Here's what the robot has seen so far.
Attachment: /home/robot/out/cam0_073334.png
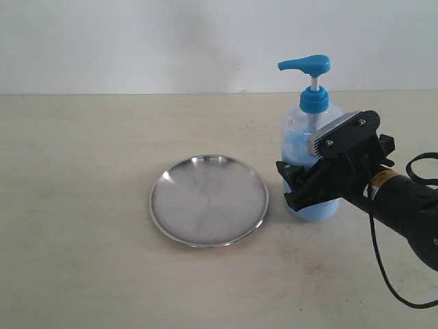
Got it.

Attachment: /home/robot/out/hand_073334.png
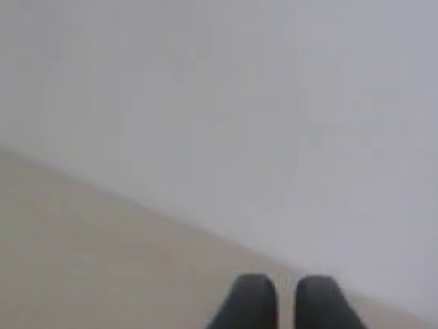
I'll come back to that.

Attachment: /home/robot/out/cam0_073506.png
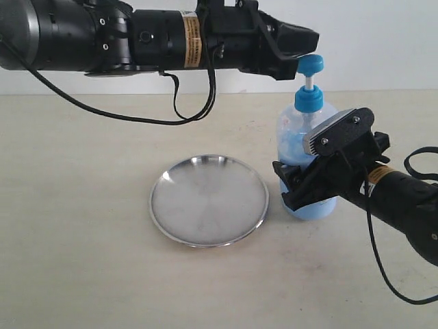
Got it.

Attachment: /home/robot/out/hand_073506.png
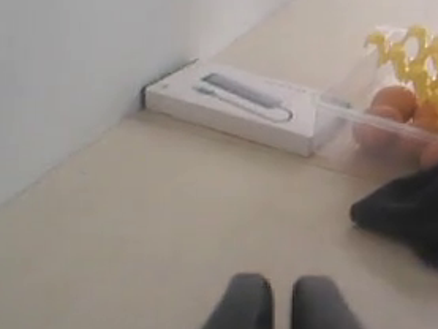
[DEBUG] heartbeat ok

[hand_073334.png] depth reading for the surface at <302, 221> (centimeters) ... 67.5
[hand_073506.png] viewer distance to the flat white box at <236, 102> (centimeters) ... 79.9
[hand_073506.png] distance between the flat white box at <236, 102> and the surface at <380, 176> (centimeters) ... 17.2
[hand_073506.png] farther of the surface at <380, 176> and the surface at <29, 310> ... surface at <380, 176>
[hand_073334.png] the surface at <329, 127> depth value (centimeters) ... 63.9
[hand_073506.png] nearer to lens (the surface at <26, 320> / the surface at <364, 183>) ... surface at <26, 320>
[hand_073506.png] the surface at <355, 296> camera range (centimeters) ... 56.2
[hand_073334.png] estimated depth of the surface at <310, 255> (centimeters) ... 68.6
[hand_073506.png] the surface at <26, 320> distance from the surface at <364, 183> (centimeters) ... 32.4
